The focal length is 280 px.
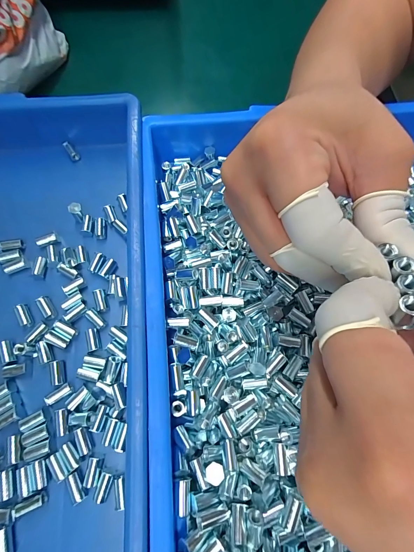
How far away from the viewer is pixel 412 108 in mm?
258

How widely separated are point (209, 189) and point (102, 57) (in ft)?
0.897

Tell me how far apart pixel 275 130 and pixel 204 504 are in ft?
0.642

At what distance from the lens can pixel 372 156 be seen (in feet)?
0.417

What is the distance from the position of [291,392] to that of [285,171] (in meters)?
0.135

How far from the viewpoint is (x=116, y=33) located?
0.371 meters

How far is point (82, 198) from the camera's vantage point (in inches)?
10.41

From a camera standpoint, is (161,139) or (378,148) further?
(161,139)

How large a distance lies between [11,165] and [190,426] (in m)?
0.282

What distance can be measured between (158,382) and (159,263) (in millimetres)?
81

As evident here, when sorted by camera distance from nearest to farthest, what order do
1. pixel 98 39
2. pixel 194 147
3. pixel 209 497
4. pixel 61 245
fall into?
pixel 209 497 < pixel 61 245 < pixel 194 147 < pixel 98 39

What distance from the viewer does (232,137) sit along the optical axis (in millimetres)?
260

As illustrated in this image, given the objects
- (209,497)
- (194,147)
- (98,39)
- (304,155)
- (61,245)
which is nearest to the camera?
(304,155)

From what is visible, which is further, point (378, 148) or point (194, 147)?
point (194, 147)

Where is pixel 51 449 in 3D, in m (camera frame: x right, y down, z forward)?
(-0.100, 0.112, 0.180)

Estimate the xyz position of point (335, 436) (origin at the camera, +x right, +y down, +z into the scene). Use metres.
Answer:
(0.036, 0.046, 0.079)

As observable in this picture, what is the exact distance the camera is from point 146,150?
0.227 metres

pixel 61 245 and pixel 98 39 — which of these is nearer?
pixel 61 245

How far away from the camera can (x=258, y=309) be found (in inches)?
8.04

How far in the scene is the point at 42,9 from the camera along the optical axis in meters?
0.309

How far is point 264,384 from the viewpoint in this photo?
7.23 inches

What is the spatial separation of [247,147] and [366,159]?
55 mm

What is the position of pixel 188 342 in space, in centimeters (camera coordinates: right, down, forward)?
(-1.2, 4.6, 19.1)
